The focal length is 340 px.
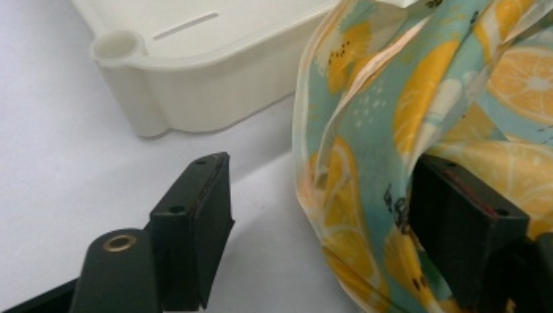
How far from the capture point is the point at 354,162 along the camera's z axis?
78 mm

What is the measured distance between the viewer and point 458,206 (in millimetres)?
69

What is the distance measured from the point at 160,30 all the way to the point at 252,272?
0.129 meters

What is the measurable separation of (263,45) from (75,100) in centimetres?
8.9

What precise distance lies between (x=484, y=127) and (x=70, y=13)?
0.205m

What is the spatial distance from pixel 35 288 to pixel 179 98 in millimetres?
71

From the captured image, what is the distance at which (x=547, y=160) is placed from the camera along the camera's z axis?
89 mm

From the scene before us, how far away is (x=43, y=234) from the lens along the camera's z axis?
113mm

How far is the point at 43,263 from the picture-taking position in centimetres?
10.7

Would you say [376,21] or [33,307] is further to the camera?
[376,21]

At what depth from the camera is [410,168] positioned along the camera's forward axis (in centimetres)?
6.0

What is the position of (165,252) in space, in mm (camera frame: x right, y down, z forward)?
(-21, 18, 66)

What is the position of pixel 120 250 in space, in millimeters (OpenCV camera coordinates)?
(-27, 16, 60)

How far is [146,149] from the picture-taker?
0.132 meters

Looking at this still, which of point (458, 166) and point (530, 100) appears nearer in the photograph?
point (458, 166)

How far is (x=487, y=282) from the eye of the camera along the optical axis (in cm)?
6.2

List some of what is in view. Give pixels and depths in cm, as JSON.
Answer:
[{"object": "bag", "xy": [506, 81], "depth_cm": 15.1}]

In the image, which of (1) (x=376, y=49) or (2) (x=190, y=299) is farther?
(1) (x=376, y=49)
